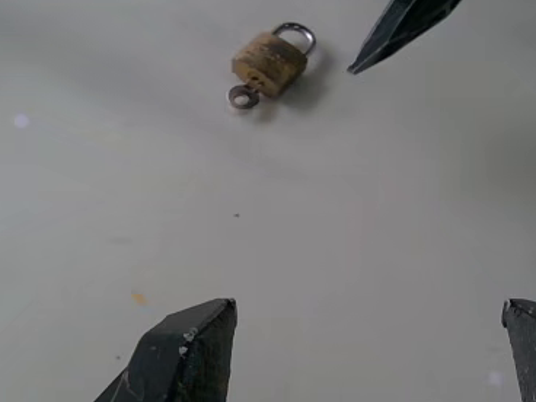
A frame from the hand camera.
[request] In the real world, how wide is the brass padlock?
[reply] 0.9 inches
